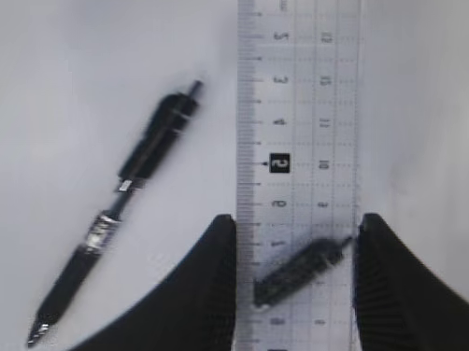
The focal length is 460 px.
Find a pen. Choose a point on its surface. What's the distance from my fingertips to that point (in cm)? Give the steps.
Where the fingertips would meet: pixel (294, 227), depth ~ 12.1 cm
Pen: pixel (120, 206), depth ~ 21.5 cm
Ahead = object depth - fingertip depth = 21.5 - 12.1 = 9.4 cm
Right of the fingertips ~ -8.2 cm
Down from the fingertips ~ 1.0 cm
Distance = sqrt(ahead**2 + right**2 + down**2) = sqrt(9.4**2 + (-8.2)**2 + 1.0**2) = 12.5 cm
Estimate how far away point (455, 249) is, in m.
0.24
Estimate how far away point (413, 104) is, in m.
0.23
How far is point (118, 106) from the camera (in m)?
0.22
